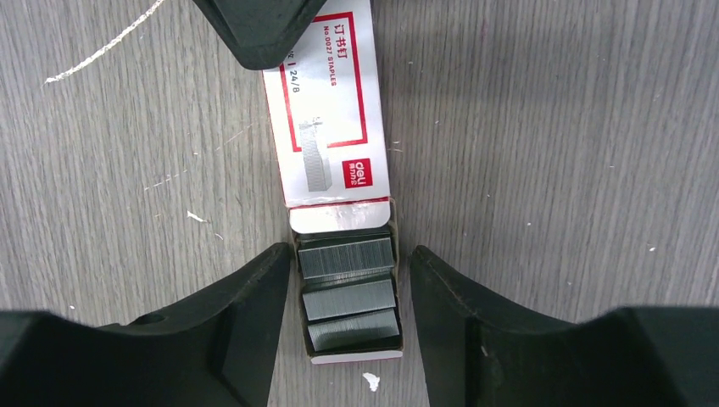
> Please report the distance between the lens and pixel (647, 170). Measure in m.
approximately 0.141 m
> Please report the distance between the lens and pixel (52, 25). Measure in m.
approximately 0.132 m
> Please report the distance between the lens and pixel (433, 147). Measure in m.
approximately 0.141 m
> Please report the distance between the lens and pixel (620, 55). Measure in m.
approximately 0.132 m
